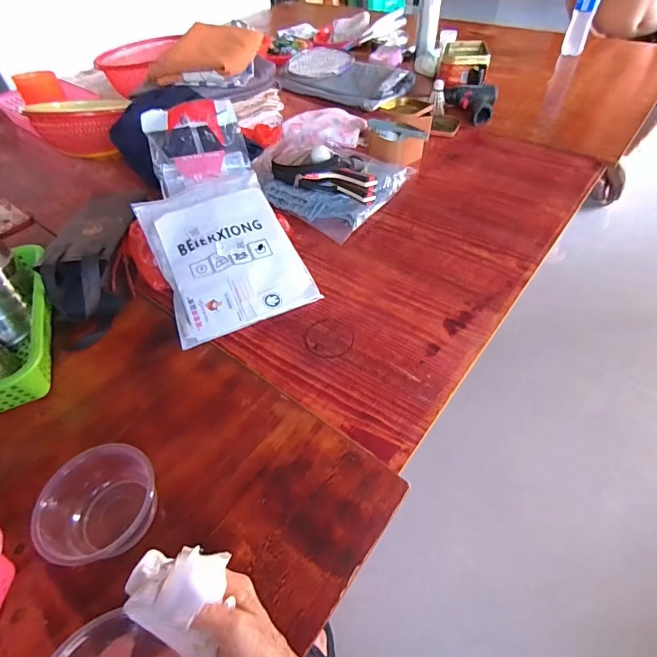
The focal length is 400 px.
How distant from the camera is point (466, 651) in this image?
784mm

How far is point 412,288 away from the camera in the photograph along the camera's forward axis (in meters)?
0.673

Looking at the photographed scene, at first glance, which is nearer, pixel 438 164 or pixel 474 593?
pixel 474 593

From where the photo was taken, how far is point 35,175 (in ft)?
3.556

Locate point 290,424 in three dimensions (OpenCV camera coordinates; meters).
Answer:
(-0.048, 0.122, 0.511)

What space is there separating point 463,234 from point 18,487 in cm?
78.0

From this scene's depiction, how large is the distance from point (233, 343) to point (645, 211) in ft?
5.319

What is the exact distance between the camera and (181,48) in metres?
0.985

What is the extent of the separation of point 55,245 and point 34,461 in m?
0.342

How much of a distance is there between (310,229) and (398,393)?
1.288 feet

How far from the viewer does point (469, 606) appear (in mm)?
817

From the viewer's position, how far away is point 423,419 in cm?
51.4

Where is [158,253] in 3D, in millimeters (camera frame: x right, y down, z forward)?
(-288, -127, 679)

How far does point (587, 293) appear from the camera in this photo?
136.9cm

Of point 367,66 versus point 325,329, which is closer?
point 325,329

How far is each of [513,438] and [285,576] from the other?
75.3 cm

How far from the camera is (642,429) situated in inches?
39.04

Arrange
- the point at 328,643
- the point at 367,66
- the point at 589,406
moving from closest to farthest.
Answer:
the point at 328,643
the point at 589,406
the point at 367,66

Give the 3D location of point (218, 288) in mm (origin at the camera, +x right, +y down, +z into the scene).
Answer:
(-176, -64, 640)

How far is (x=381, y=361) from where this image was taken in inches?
22.52

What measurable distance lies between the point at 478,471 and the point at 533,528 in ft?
0.507

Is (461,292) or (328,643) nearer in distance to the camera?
(461,292)

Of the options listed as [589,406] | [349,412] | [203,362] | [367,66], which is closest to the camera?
[349,412]
